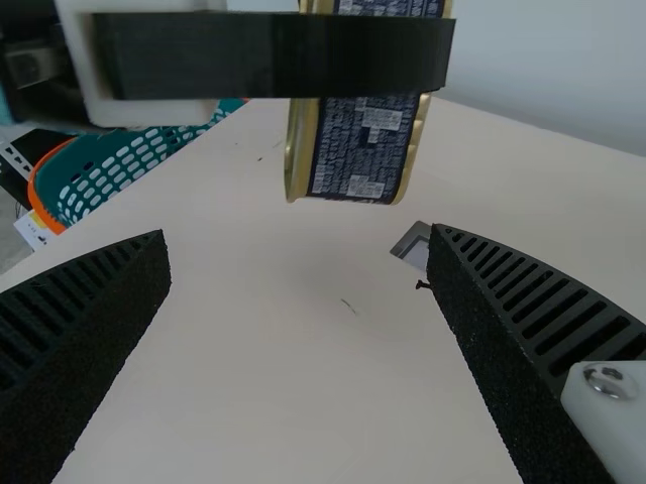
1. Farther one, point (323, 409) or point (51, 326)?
point (323, 409)
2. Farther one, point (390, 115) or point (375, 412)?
point (375, 412)
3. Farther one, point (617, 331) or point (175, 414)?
point (175, 414)
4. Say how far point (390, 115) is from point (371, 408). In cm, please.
23.7
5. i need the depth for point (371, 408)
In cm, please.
30.9
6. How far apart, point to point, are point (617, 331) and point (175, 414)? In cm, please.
34.5
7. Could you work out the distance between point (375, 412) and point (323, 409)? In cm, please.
4.2
